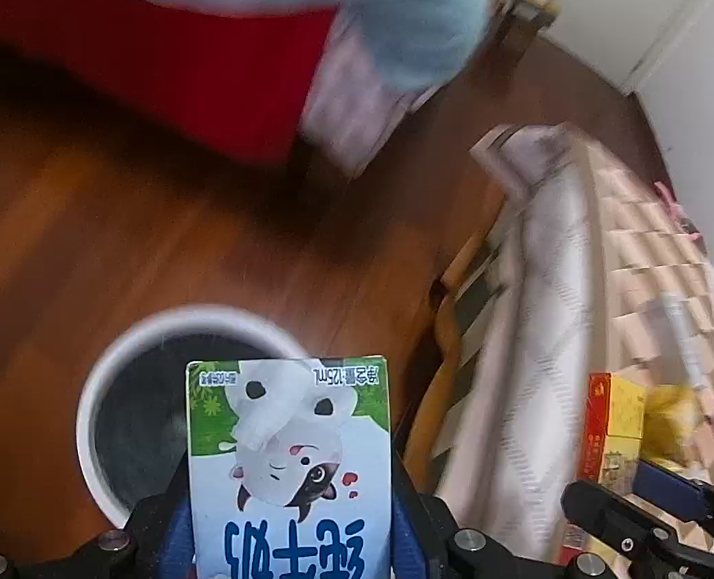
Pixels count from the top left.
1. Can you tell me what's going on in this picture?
A gripper holds an upside-down milk carton with a cartoon cow on it above a round white-rimmed bin on a wooden floor, beside a quilted mattress edge with colourful packets on top.
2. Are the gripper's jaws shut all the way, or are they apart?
Partly open, around an object
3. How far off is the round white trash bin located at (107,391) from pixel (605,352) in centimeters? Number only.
48.0
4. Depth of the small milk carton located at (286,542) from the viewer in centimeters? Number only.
8.4
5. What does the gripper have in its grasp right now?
A small milk carton
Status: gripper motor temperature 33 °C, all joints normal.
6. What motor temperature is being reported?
33 °C
